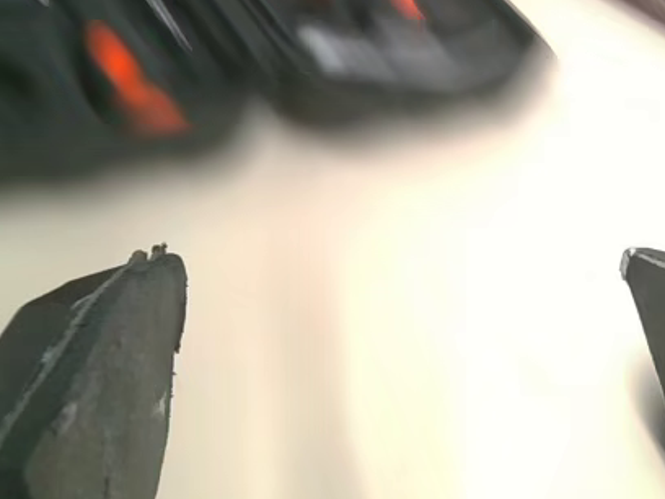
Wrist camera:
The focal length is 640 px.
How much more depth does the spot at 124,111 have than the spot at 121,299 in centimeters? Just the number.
13.3
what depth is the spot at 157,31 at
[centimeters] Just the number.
24.2
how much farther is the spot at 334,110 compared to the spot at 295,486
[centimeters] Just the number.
8.0
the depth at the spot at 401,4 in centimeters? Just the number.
29.1
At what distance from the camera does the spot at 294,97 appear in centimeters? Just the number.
24.2
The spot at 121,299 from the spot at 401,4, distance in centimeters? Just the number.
25.4
